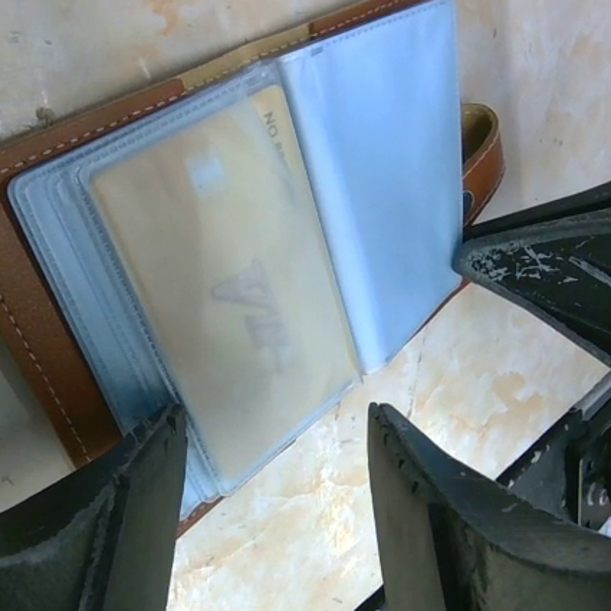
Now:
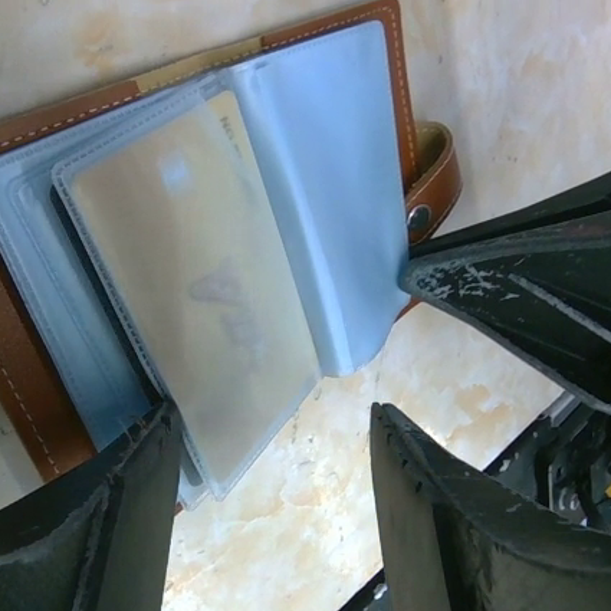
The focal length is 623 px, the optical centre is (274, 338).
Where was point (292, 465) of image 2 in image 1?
[334, 442]
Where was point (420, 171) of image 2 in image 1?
[471, 147]
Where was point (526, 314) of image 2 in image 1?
[584, 298]
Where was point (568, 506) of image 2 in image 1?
[597, 502]
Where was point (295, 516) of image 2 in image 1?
[335, 496]
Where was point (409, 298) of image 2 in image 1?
[459, 281]
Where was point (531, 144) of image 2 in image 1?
[576, 128]
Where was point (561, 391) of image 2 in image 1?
[593, 385]
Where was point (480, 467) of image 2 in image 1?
[513, 458]
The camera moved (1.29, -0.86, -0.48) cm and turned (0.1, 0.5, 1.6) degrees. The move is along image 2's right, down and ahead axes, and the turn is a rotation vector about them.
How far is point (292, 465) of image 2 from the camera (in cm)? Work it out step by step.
Match in image 1: (334, 442)
Lens distortion: small
Corrected for the turn = (334, 442) rotated by (-0.1, -0.5, -1.6) degrees = (331, 441)
Parallax in x = 331 − 292 = 39 px
Pixels from centre = 331 − 274 = 57 px
Depth = (focal length × move right − pixels from centre × move ahead) / parallax = (623 × 1.29 − 57 × (-0.48)) / 39 = (803.67 − (-27.36)) / 39 = 831.03 / 39 = 21.3 cm
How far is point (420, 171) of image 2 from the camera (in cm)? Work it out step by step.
Match in image 1: (471, 147)
Lens distortion: small
Corrected for the turn = (471, 147) rotated by (-0.1, -0.5, -1.6) degrees = (460, 143)
Parallax in x = 460 − 420 = 40 px
Pixels from centre = 460 − 274 = 186 px
Depth = (focal length × move right − pixels from centre × move ahead) / parallax = (623 × 1.29 − 186 × (-0.48)) / 40 = (803.67 − (-89.28)) / 40 = 892.95 / 40 = 22.3 cm
